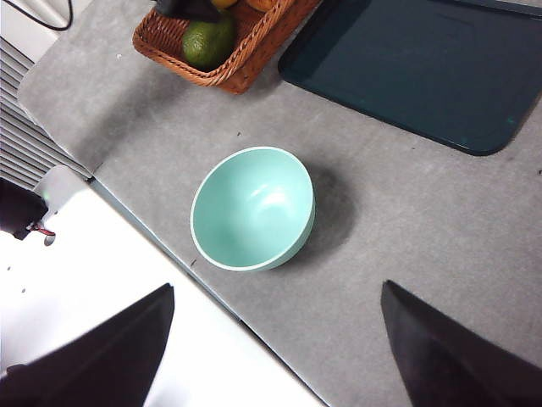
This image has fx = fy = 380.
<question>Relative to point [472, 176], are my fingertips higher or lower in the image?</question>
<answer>Lower.</answer>
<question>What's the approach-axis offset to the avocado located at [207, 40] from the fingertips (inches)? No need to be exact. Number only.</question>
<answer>16</answer>
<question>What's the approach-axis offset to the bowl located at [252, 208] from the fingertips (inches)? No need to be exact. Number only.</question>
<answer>10</answer>
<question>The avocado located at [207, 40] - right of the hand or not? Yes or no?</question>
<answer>No.</answer>
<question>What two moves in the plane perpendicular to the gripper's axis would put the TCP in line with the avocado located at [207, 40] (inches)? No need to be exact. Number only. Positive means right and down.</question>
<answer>-3, -3</answer>
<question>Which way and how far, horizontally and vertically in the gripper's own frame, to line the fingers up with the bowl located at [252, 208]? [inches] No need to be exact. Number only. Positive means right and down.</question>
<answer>-1, 3</answer>
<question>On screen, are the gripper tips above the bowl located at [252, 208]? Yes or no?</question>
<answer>No.</answer>
